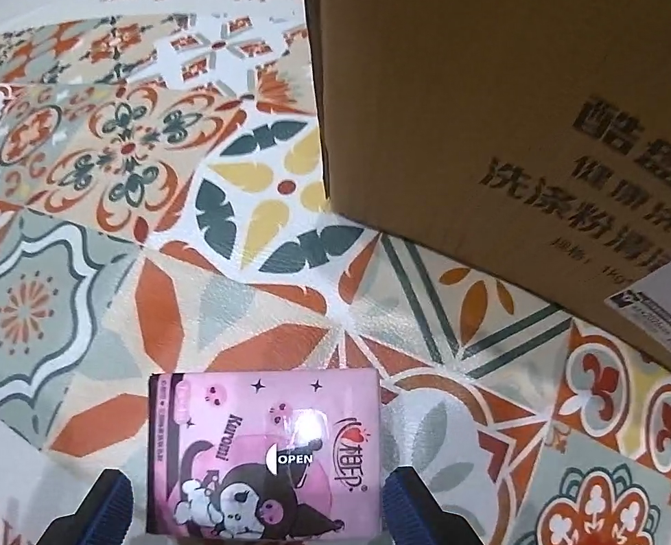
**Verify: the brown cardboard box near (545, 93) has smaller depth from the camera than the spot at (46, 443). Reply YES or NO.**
YES

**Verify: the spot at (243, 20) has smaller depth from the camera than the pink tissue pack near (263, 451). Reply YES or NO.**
NO

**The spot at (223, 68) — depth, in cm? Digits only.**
22.8

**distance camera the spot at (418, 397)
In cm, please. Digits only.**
14.6

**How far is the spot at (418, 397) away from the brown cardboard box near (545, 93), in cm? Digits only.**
10.8

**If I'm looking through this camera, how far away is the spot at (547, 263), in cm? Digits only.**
14.1

